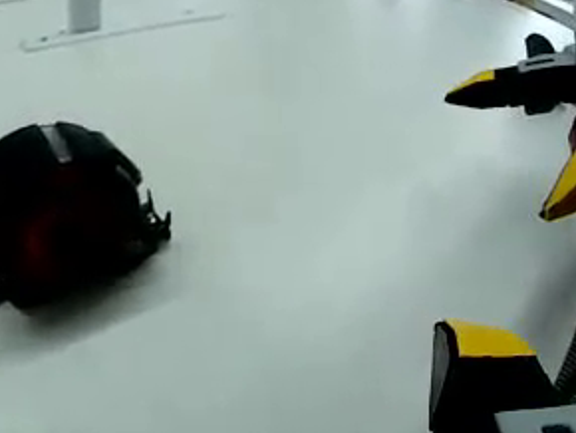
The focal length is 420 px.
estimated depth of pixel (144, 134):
13in
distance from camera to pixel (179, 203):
11in
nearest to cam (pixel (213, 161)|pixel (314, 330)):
Pixel (314, 330)
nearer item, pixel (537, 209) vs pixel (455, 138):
Pixel (537, 209)
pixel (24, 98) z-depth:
13in
